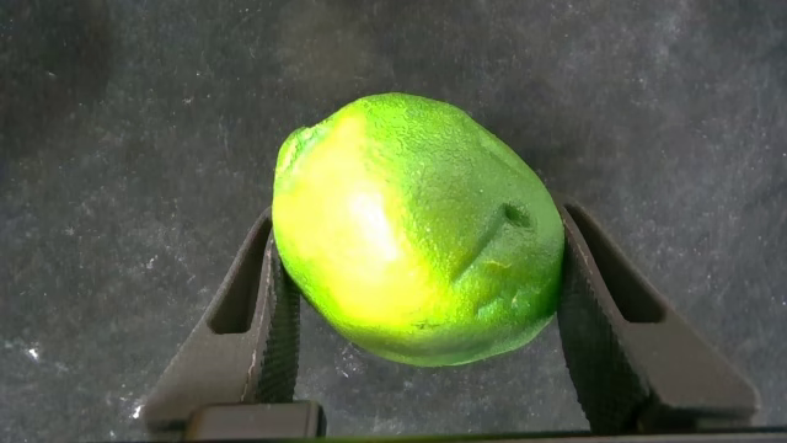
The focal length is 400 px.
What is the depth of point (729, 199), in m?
0.154
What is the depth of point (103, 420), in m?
0.127
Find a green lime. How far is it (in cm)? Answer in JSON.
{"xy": [418, 228], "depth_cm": 7.5}
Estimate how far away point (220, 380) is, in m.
0.070
